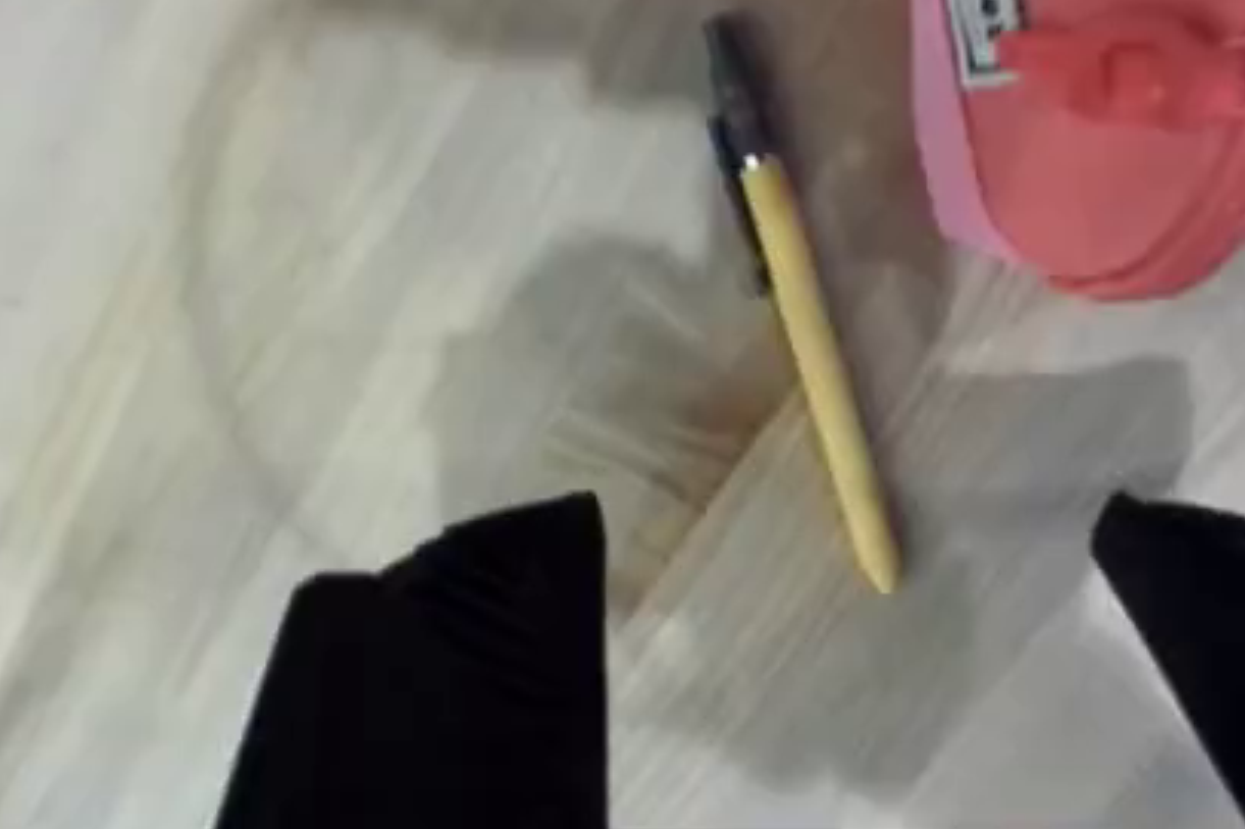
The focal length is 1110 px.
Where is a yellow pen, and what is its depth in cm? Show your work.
Location: (809, 359)
Endpoints: (715, 20), (875, 588)
Apparent size = sqrt((875 - 715)^2 + (588 - 20)^2) = 590 px
True size ≈ 14.3 cm
Depth = focal length * true size / apparent size = 1110 * 14.3 / 590 = 26.9 cm
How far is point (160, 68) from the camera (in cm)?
26.9
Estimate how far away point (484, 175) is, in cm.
27.0
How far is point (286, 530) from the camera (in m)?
0.296
